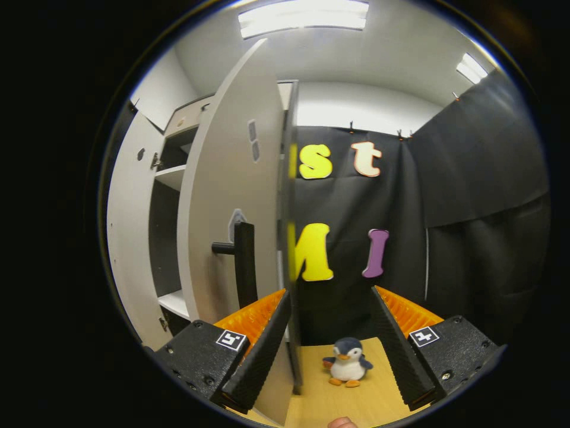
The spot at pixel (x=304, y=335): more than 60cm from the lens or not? Yes.
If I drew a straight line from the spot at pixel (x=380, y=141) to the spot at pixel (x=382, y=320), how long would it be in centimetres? Best guess: 108.3cm.
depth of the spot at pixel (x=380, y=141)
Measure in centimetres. I'd say 86.6cm.
